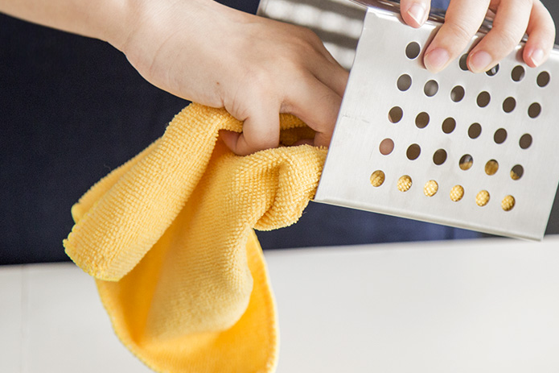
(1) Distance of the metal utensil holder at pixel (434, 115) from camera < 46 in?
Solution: yes
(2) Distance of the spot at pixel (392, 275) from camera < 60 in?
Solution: yes
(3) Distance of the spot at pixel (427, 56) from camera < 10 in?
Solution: no
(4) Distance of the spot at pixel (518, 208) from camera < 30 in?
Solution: yes
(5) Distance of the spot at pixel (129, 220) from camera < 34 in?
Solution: yes
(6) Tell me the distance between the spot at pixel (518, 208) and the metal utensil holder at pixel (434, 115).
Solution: roughly 8.7 cm
